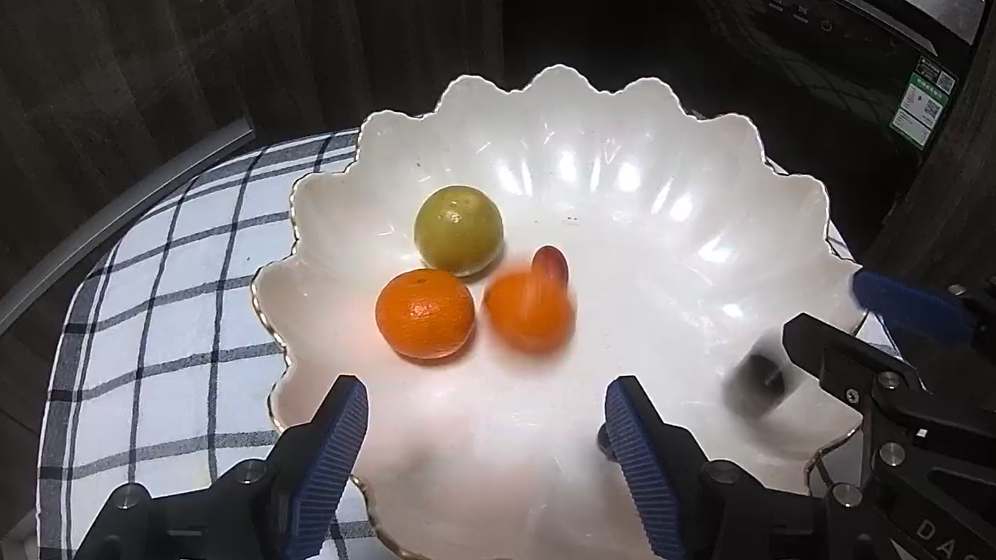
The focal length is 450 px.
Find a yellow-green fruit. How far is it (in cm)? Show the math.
Position in the image: (459, 231)
Edge pixels: (415, 216), (503, 245)
Apparent span = sqrt((503 - 415)^2 + (245 - 216)^2) = 93 px
Actual span: about 4.9 cm
Distance from the camera = focal length * actual span / apparent span = 450 * 4.9 / 93 = 23.7 cm
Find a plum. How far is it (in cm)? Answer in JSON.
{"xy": [757, 382], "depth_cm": 18.8}
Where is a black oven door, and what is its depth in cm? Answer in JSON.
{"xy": [750, 10], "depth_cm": 35.0}
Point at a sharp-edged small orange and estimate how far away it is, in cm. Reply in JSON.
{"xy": [426, 314], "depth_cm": 19.7}
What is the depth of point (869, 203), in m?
0.356
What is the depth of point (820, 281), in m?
0.185
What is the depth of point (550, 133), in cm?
27.9
